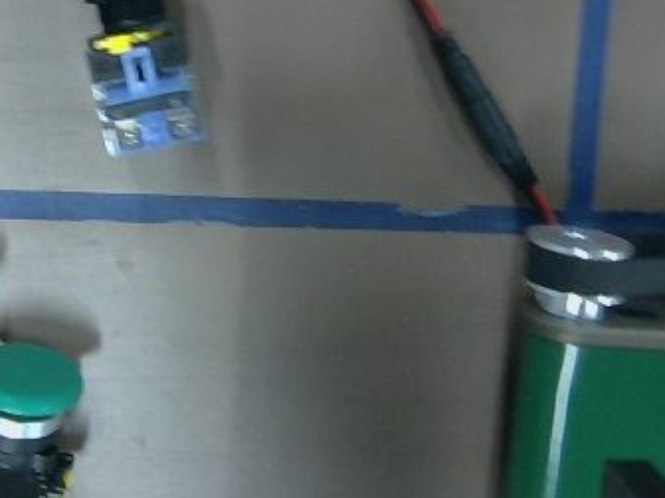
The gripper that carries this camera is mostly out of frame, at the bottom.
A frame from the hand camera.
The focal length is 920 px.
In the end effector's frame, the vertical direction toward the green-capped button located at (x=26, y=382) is down.
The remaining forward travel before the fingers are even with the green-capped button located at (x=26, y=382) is 13.5 centimeters.
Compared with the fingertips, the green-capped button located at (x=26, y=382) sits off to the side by 8.3 centimeters to the left.
